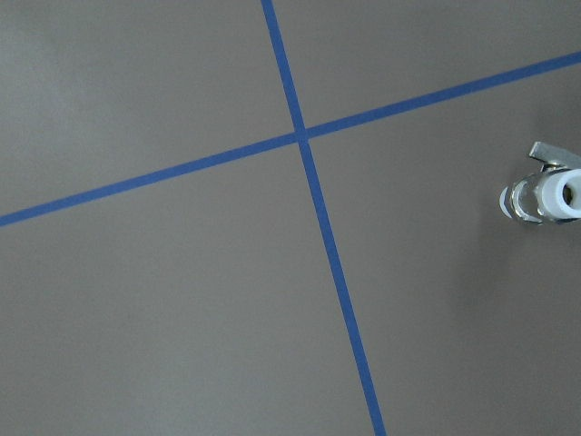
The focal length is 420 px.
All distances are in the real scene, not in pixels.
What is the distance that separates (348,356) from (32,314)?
1.037 feet

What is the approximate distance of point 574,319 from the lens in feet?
1.243

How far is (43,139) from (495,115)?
436 millimetres

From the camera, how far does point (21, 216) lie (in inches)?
16.63

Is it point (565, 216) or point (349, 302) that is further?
point (349, 302)

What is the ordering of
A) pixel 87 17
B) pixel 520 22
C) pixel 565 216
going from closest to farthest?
1. pixel 565 216
2. pixel 520 22
3. pixel 87 17

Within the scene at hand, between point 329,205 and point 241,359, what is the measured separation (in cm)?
16.9

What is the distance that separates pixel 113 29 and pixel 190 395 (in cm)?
36.6

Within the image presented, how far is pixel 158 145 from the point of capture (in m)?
0.410

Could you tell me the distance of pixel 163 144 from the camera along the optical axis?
1.345 ft

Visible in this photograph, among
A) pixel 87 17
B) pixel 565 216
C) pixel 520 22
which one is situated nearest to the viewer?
pixel 565 216

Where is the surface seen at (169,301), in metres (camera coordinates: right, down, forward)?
(-0.118, 0.079, 0.410)

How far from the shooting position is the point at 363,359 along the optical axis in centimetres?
39.5

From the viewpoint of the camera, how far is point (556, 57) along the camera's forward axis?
37.9 centimetres

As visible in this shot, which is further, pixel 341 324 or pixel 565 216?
pixel 341 324

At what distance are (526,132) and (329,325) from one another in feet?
0.831

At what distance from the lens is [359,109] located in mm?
395

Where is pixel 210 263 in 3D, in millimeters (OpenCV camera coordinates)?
(-78, 43, 407)

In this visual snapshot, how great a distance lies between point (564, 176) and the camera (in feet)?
0.957

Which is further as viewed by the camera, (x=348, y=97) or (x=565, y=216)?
(x=348, y=97)

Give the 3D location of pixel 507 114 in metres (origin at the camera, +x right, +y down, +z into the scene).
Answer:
(0.198, -0.096, 0.384)

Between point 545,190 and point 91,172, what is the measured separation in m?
0.397

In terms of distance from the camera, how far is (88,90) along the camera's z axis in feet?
1.364
